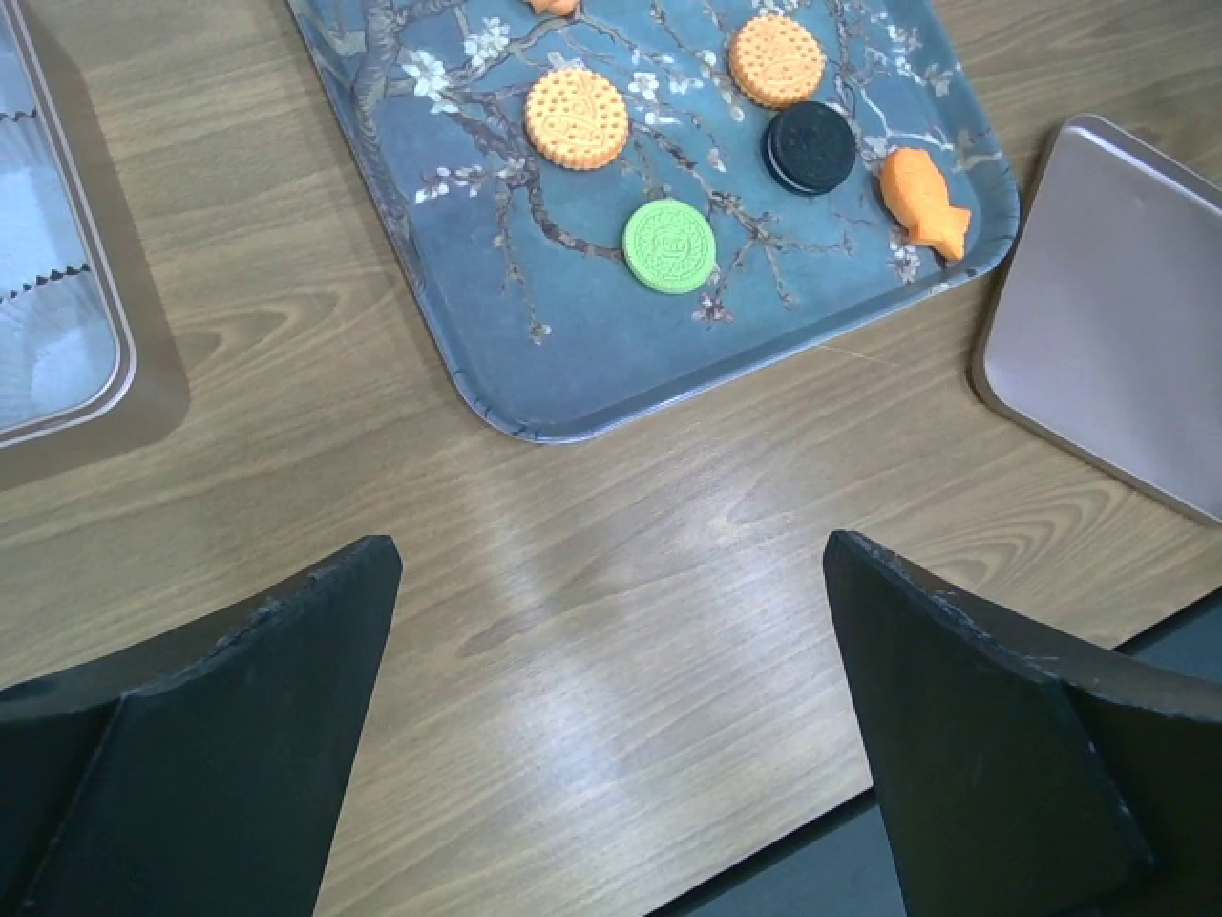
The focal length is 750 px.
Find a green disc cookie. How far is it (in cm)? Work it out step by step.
Location: (669, 237)
Edges: (669, 199), (669, 293)
Apparent size = 293 - 199 = 94 px
Physical size: about 4.6 cm
Depth = focal length * physical size / apparent size = 750 * 4.6 / 94 = 36.7 cm
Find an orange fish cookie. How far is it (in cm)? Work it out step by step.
Location: (913, 186)
Edges: (889, 156), (961, 257)
Apparent size = sqrt((961 - 889)^2 + (257 - 156)^2) = 124 px
Physical size: about 6.4 cm
Depth = focal length * physical size / apparent size = 750 * 6.4 / 124 = 38.7 cm
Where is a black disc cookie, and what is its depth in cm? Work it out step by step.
Location: (808, 138)
Edges: (777, 116), (842, 180)
Apparent size = sqrt((842 - 777)^2 + (180 - 116)^2) = 91 px
Physical size: about 4.5 cm
Depth = focal length * physical size / apparent size = 750 * 4.5 / 91 = 37.1 cm
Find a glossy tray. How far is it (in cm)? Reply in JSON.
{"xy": [558, 344], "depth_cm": 34.0}
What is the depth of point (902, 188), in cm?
37.0
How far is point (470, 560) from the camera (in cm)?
32.3
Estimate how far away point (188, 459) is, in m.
0.306
